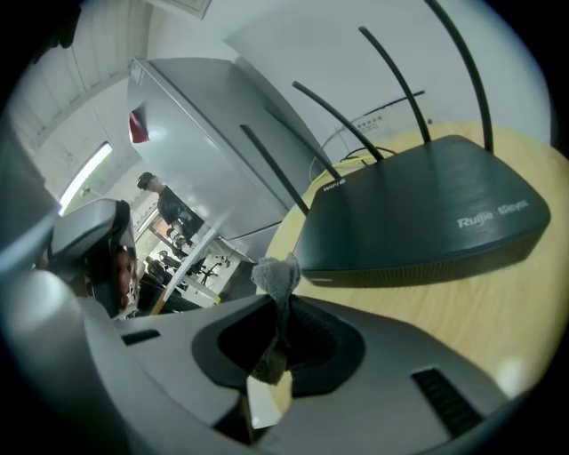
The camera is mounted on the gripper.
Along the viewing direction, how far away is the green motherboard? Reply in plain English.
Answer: I can't tell, because I don't see any green motherboard.
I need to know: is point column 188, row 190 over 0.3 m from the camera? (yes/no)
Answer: yes
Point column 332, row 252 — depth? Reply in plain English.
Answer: Point column 332, row 252 is at a depth of 0.129 m.
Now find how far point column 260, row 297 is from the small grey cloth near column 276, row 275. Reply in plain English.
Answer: The actual distance between the small grey cloth near column 276, row 275 and point column 260, row 297 is close to 0.020 m.
